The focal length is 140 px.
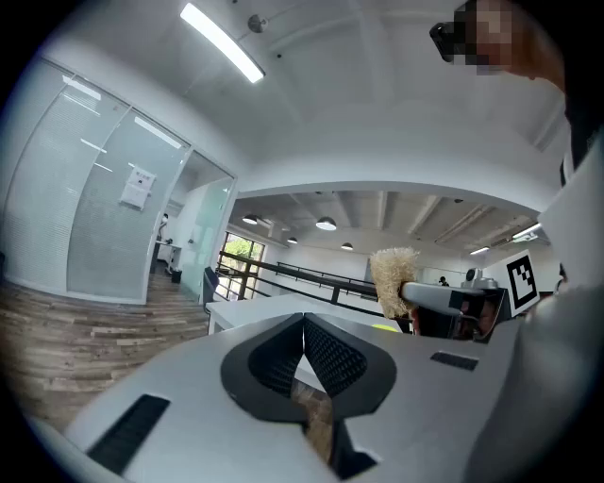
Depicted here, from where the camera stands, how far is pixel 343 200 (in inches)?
193.70

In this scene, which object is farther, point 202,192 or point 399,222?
point 399,222

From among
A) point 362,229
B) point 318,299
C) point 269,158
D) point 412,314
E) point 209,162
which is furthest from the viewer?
point 362,229

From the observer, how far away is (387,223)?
566.0cm

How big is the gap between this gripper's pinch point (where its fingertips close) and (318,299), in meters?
1.460

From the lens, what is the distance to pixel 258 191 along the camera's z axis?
244.6 cm

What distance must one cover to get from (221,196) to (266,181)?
0.964 meters

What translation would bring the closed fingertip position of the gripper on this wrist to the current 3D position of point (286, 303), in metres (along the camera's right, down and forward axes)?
(-0.131, 0.433, 0.971)

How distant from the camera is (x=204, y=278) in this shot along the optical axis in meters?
1.179

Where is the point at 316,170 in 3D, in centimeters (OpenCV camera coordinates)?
(21.2, -104.7, 192.2)

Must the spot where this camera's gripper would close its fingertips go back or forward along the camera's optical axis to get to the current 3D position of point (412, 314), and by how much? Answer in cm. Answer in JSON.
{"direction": "forward", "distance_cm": 3.6}

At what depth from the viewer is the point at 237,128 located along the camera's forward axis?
216.2 centimetres

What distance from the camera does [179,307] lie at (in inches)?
66.62

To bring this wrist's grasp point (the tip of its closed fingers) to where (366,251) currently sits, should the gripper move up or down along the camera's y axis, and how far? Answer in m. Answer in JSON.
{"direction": "down", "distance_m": 0.370}

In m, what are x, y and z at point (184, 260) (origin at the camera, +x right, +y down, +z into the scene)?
(-2.616, 0.409, 2.640)

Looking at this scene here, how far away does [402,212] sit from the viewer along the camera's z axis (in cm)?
458.5

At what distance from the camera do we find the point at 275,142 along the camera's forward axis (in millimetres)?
2583

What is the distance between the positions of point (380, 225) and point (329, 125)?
5.077 metres

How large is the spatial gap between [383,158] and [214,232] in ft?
9.394

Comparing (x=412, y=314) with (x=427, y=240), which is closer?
(x=412, y=314)

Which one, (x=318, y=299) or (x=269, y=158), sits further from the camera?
(x=269, y=158)

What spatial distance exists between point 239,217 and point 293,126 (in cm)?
415.3

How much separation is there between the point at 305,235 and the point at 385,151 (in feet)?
21.016

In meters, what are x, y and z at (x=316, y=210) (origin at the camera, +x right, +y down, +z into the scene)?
(0.635, -1.372, 6.042)

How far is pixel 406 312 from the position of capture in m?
0.136

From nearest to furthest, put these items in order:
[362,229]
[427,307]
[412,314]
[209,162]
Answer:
[427,307]
[412,314]
[209,162]
[362,229]

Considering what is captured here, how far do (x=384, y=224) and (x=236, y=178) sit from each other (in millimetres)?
6005
